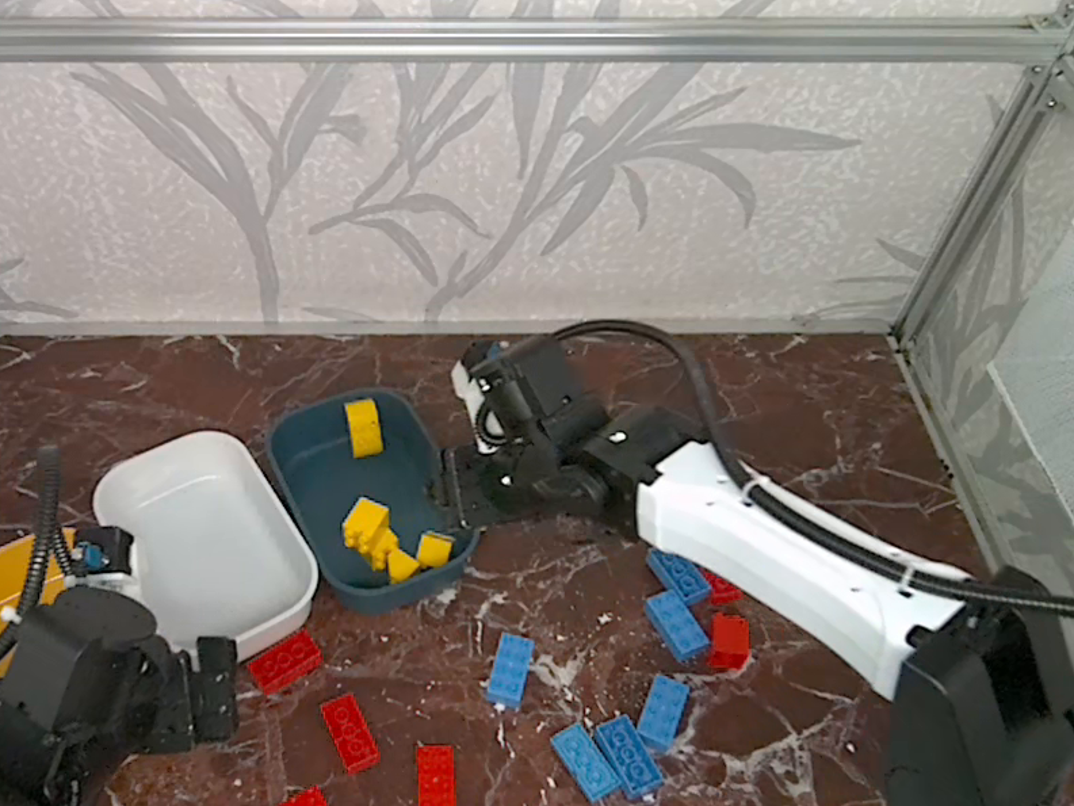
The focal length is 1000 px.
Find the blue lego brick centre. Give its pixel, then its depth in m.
(512, 669), 0.935 m
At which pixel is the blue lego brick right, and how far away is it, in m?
(661, 717), 0.903 m
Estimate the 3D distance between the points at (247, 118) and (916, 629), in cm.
81.2
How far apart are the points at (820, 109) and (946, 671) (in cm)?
75.9
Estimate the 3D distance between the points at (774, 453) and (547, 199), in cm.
38.1
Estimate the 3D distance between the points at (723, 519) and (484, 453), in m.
0.250
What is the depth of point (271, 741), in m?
0.904
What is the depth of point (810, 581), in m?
0.530
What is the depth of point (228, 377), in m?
1.196
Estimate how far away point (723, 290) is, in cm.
124.4
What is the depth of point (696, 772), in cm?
88.4
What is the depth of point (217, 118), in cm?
105.1
